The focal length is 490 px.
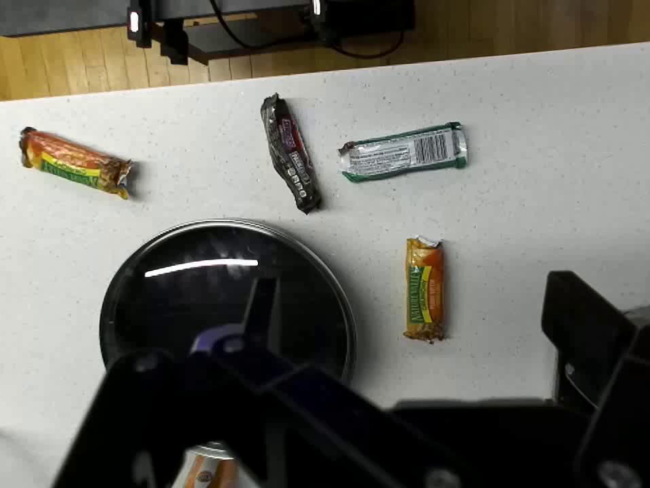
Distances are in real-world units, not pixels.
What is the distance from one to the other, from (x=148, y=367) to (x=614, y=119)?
1.810ft

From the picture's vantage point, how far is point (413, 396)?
0.604 m

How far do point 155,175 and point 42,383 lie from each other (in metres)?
0.313

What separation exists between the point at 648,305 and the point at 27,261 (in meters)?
0.719

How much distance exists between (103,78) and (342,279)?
45.14 inches

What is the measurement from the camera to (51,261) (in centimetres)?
58.5

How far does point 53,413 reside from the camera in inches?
25.06

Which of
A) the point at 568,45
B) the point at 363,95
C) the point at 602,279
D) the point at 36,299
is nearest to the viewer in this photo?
the point at 363,95

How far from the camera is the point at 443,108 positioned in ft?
1.703

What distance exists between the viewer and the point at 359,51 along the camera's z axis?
1.296 meters

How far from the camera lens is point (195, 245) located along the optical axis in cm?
55.6

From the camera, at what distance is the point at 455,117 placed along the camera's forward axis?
52.1 cm

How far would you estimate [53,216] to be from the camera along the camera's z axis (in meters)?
0.571

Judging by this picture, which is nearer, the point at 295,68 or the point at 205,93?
the point at 205,93

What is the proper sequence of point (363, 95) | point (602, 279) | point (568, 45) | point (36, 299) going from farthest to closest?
point (568, 45) > point (36, 299) > point (602, 279) > point (363, 95)

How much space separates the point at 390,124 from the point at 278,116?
4.70 inches

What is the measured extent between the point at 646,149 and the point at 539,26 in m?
0.905

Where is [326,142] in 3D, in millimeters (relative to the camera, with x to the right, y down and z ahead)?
(1, -110, 534)

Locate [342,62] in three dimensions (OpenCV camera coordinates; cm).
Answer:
(4.5, -48.3, 130.8)

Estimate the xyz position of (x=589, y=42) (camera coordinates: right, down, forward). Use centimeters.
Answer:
(67.9, -51.8, 127.3)

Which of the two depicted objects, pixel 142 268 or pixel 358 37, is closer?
pixel 142 268

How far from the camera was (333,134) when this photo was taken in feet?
1.744

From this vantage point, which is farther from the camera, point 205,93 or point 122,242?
point 122,242
